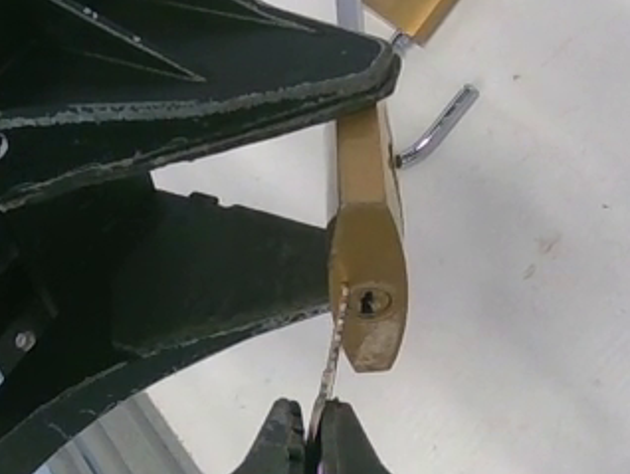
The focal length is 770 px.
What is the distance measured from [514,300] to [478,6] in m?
0.146

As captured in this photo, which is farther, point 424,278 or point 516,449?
point 424,278

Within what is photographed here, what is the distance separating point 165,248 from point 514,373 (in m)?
0.173

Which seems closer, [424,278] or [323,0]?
[424,278]

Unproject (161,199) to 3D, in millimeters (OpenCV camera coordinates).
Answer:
(-45, -11, 230)

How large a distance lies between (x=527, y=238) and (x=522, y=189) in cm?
2.3

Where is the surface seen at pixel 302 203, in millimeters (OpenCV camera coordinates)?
(-7, -17, 411)

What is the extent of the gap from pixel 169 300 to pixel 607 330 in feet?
0.612

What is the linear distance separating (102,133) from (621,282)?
231 millimetres

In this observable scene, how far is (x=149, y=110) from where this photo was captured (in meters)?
0.148

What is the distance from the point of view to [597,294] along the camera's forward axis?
31.1 centimetres

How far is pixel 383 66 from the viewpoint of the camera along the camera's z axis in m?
0.158

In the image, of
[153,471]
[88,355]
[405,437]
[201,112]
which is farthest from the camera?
[153,471]

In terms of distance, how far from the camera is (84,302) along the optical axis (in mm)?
206

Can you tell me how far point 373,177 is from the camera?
5.79 inches

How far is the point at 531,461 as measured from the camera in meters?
0.306

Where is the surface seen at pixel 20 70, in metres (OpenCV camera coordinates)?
(-0.062, -0.035, 0.168)

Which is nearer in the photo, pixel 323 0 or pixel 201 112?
pixel 201 112

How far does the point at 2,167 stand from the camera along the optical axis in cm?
14.5

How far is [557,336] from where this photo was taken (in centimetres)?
31.5

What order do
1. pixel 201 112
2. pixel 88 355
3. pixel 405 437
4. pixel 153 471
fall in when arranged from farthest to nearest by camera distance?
1. pixel 153 471
2. pixel 405 437
3. pixel 88 355
4. pixel 201 112

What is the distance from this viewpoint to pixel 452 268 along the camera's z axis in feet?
1.153

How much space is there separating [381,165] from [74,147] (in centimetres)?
5.8
